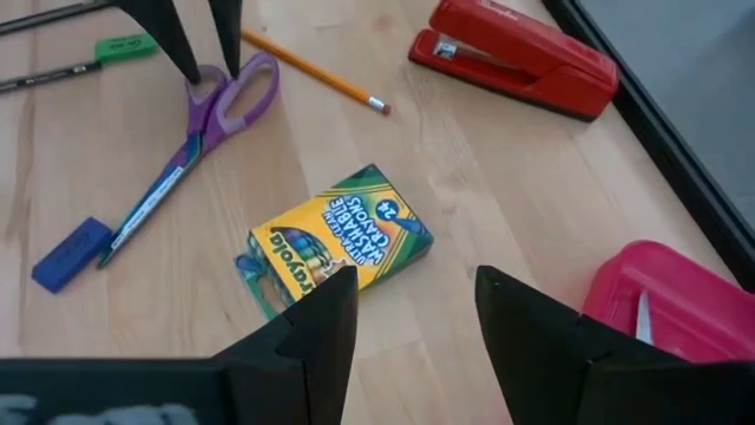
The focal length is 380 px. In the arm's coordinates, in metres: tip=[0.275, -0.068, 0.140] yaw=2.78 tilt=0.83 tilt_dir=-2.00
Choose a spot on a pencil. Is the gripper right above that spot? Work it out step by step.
Pencil: at (255, 39)
Spot straight below the gripper: (377, 350)
Error right in the image ≈ -0.117 m
Error up in the image ≈ 0.266 m
Image right, in the arm's axes = (cos(yaw), sin(yaw)) = (cos(2.78), sin(2.78)) = (-0.935, 0.354)
Image up, in the arm's axes = (-sin(yaw), cos(yaw)) = (-0.354, -0.935)
Move = error right · image right + error up · image up = -0.117 · (-0.935, 0.354) + 0.266 · (-0.354, -0.935) = (0.015, -0.290) m
Target = tip + move = (0.275, -0.068) + (0.015, -0.290) = (0.290, -0.358) m
Length of the move = √(0.015² + (-0.290)²) = 0.290 m
Lined up (within 0.02 m)? 0.290 ≥ 0.02, so no
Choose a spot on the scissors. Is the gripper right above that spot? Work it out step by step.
Scissors: at (214, 128)
Spot straight below the gripper: (377, 350)
Error right in the image ≈ -0.133 m
Error up in the image ≈ 0.163 m
Image right, in the arm's axes = (cos(yaw), sin(yaw)) = (cos(2.78), sin(2.78)) = (-0.935, 0.354)
Image up, in the arm's axes = (-sin(yaw), cos(yaw)) = (-0.354, -0.935)
Move = error right · image right + error up · image up = -0.133 · (-0.935, 0.354) + 0.163 · (-0.354, -0.935) = (0.067, -0.199) m
Target = tip + move = (0.275, -0.068) + (0.067, -0.199) = (0.342, -0.267) m
Length of the move = √(0.067² + (-0.199)²) = 0.210 m
Lined up (within 0.02 m)? 0.210 ≥ 0.02, so no
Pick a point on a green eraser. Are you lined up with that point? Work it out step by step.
Green eraser: at (119, 48)
Spot straight below the gripper: (377, 350)
Error right in the image ≈ -0.226 m
Error up in the image ≈ 0.238 m
Image right, in the arm's axes = (cos(yaw), sin(yaw)) = (cos(2.78), sin(2.78)) = (-0.935, 0.354)
Image up, in the arm's axes = (-sin(yaw), cos(yaw)) = (-0.354, -0.935)
Move = error right · image right + error up · image up = -0.226 · (-0.935, 0.354) + 0.238 · (-0.354, -0.935) = (0.127, -0.303) m
Target = tip + move = (0.275, -0.068) + (0.127, -0.303) = (0.402, -0.371) m
Length of the move = √(0.127² + (-0.303)²) = 0.329 m
Lined up (within 0.02 m)? 0.329 ≥ 0.02, so no
